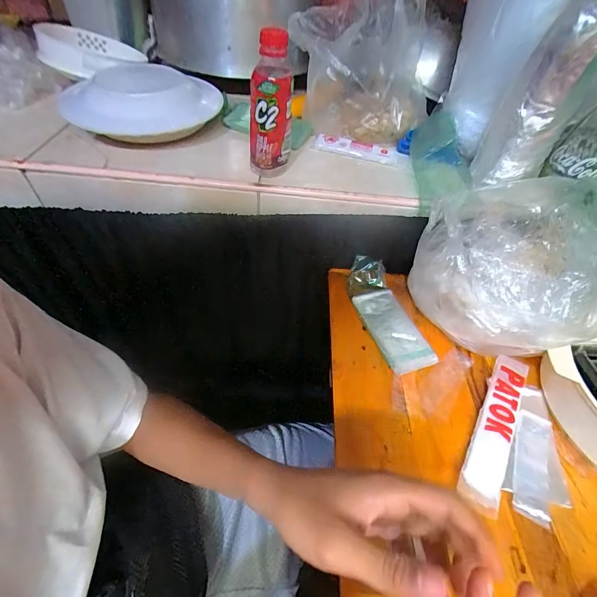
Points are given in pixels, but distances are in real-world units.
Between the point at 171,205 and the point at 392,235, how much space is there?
0.30m

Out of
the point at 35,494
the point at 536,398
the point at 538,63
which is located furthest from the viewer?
the point at 536,398

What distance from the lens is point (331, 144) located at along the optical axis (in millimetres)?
499

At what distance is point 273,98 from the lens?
1.202 ft

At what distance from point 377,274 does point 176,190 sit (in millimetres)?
309

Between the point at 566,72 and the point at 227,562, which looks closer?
the point at 566,72

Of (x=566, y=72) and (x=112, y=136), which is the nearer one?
(x=566, y=72)

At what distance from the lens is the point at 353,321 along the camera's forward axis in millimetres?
465

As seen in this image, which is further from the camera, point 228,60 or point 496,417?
point 228,60

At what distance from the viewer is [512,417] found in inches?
14.81

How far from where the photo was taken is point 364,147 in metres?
0.50

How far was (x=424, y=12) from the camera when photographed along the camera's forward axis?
0.47 metres

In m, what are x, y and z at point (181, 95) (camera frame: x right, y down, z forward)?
(-0.170, -0.295, 0.473)

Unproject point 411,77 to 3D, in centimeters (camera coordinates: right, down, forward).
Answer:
(16.3, -31.9, 47.2)

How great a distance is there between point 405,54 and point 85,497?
665mm

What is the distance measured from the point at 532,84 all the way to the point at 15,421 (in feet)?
1.91

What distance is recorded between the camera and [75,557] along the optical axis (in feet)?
0.91

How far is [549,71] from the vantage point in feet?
1.13

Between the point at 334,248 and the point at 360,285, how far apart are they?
0.245 ft

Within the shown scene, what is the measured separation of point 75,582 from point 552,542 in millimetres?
428

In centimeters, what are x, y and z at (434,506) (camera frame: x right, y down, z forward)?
(8.6, 13.2, 20.7)

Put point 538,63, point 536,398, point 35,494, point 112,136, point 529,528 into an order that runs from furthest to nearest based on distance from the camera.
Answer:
1. point 112,136
2. point 536,398
3. point 538,63
4. point 529,528
5. point 35,494

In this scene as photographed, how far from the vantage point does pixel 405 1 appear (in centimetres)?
46.5
